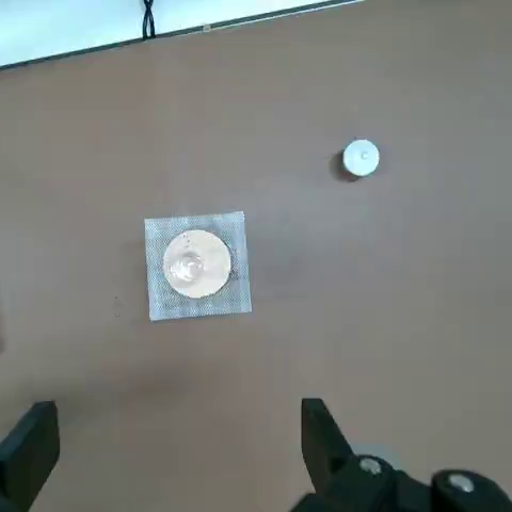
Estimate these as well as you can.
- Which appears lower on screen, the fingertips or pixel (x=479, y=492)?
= pixel (x=479, y=492)
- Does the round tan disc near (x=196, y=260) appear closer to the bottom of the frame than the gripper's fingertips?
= no
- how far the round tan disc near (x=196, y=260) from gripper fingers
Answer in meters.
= 0.353
